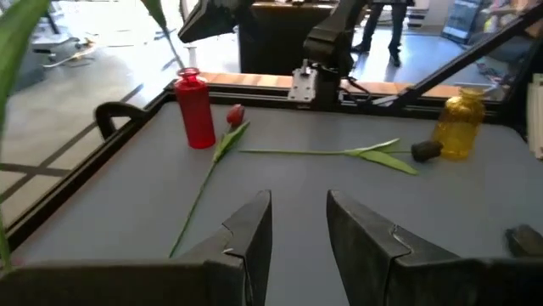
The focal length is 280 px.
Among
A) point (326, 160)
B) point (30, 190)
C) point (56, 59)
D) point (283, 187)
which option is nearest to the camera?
point (283, 187)

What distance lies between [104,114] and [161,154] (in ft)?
0.56

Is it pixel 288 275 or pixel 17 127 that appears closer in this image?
pixel 288 275

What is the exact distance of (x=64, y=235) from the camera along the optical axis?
34.3 cm

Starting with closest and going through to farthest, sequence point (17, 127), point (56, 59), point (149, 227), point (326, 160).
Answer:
point (149, 227) → point (326, 160) → point (17, 127) → point (56, 59)

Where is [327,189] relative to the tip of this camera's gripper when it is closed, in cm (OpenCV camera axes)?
(6.9, 3.0, 29.7)

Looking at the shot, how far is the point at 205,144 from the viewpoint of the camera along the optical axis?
48.8 centimetres

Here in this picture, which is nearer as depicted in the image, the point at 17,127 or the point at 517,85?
the point at 517,85

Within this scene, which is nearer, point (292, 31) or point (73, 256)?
point (73, 256)

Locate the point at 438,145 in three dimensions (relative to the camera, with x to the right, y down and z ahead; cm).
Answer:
(26.6, -1.6, 44.2)

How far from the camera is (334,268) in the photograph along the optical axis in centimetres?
30.6

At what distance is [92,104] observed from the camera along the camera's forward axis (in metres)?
2.46

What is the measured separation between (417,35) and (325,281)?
472.1cm

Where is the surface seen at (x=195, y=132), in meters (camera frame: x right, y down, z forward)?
(-0.135, -0.040, 0.471)

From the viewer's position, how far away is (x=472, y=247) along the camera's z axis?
0.32 metres

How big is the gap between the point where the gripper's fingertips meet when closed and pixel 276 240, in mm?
241

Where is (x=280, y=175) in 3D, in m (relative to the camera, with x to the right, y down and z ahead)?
(0.010, 0.031, 0.431)

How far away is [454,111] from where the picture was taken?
0.43 meters

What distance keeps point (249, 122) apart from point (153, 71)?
3.01 metres

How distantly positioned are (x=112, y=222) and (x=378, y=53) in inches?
144.39

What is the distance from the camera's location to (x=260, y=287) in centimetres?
7.8

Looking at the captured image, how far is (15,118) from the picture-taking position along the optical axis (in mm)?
2265

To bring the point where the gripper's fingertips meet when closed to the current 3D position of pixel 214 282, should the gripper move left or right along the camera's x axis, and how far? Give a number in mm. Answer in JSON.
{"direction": "left", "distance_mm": 18}

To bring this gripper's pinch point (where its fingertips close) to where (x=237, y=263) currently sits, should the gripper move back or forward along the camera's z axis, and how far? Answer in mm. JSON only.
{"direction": "back", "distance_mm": 55}

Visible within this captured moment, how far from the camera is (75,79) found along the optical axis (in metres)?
2.91

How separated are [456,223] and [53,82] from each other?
144.27 inches

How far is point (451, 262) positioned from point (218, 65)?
3280 millimetres
